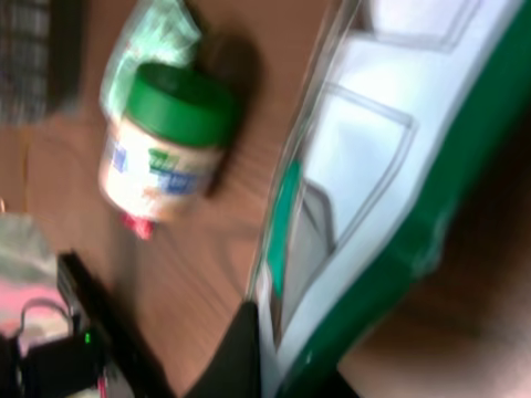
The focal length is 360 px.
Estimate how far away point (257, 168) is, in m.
0.223
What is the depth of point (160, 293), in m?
0.330
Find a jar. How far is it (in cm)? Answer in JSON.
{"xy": [170, 136], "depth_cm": 20.0}
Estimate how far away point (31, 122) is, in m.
0.455
